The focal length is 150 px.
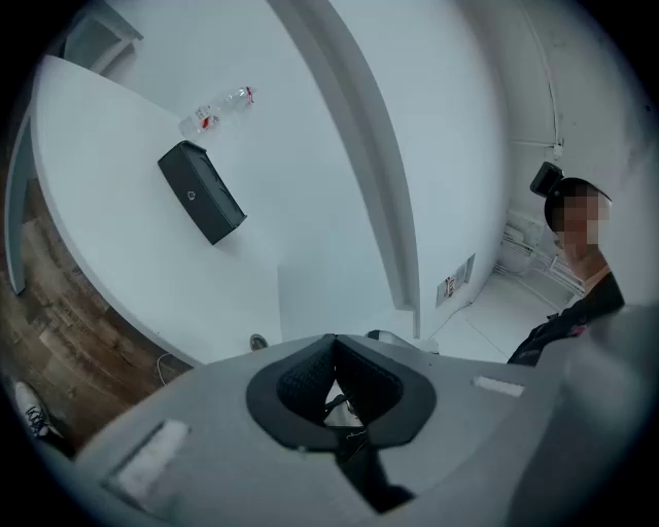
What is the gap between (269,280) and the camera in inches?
22.92

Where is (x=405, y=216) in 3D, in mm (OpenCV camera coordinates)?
(384, -234, 744)

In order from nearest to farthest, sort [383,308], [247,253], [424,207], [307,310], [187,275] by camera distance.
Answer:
[187,275] → [247,253] → [424,207] → [307,310] → [383,308]

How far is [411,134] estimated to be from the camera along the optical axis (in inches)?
19.29

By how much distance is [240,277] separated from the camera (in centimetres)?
38.7

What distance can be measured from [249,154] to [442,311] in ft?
6.744

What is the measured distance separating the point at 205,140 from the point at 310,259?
27.65 inches

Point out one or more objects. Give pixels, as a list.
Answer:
- person (591, 305)

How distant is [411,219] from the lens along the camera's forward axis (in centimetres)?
70.9

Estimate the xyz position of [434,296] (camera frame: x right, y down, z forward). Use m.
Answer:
(0.891, 0.306, 1.187)

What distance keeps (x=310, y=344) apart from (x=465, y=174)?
3.911ft

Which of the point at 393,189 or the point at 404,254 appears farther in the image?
the point at 404,254

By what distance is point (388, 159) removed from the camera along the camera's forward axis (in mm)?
594

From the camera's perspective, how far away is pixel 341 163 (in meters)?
0.615

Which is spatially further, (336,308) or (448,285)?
(448,285)

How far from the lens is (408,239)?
838 mm

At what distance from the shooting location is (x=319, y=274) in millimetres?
860

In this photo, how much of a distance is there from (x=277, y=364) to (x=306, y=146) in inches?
27.90
